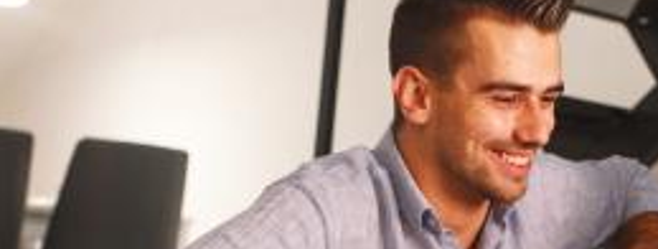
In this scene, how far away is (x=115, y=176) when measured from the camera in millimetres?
4009

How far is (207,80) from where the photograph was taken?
533 cm

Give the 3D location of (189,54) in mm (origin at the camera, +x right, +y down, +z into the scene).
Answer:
(-485, -243, 5491)

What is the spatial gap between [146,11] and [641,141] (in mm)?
3400

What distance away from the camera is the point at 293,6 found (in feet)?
15.7

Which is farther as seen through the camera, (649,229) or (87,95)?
(87,95)

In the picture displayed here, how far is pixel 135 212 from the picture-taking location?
4033 millimetres

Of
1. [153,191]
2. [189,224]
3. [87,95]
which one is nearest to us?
[153,191]

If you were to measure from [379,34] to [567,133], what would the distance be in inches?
56.9

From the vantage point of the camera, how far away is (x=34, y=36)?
6608 mm

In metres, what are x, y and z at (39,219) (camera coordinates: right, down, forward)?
(-0.78, 0.26, 4.28)

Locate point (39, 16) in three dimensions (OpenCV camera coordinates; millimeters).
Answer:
(-1188, -444, 6515)

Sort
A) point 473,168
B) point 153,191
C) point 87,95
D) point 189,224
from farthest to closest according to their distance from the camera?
1. point 87,95
2. point 189,224
3. point 153,191
4. point 473,168

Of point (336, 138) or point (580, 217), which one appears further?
point (336, 138)

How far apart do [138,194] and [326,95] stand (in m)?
1.00

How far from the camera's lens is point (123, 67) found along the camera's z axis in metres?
6.01

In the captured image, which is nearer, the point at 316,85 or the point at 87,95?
the point at 316,85

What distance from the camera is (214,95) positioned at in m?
5.28

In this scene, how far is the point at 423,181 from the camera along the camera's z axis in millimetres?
1624

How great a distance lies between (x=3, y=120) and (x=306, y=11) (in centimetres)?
255

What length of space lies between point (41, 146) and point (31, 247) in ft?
7.63

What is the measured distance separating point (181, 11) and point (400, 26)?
3.98 meters

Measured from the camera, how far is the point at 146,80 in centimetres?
583
